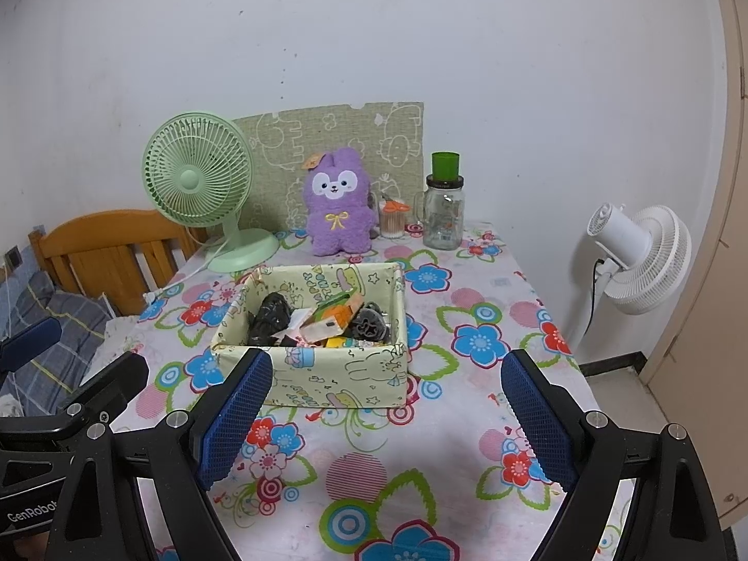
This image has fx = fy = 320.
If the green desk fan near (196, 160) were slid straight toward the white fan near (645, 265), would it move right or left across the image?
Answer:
Right.
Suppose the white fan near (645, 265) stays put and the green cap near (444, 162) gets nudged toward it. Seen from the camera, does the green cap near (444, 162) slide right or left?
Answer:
Right.
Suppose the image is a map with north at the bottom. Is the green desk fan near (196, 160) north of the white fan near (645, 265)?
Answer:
No.
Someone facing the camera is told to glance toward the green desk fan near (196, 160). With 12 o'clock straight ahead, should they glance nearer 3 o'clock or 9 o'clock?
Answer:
3 o'clock.
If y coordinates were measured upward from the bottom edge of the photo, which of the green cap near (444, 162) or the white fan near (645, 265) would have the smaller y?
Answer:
The white fan.
